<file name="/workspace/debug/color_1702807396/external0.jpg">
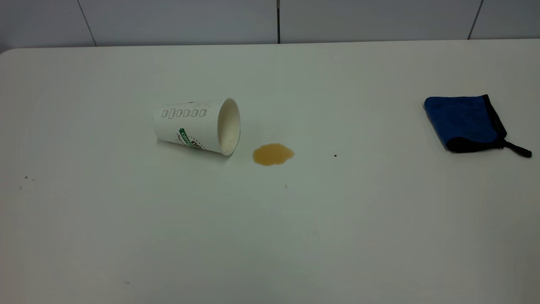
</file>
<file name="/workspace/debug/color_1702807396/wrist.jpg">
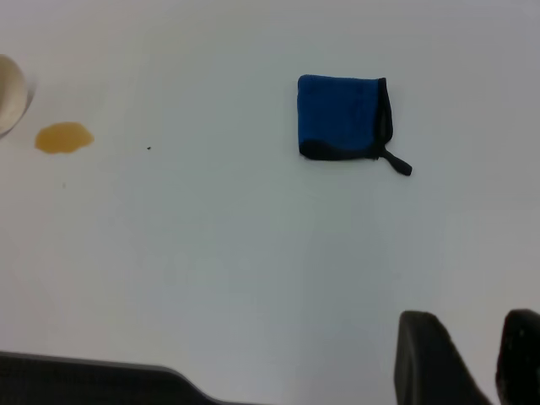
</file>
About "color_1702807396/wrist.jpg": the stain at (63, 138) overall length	0.07 m.
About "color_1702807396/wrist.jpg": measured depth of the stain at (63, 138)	0.59 m.
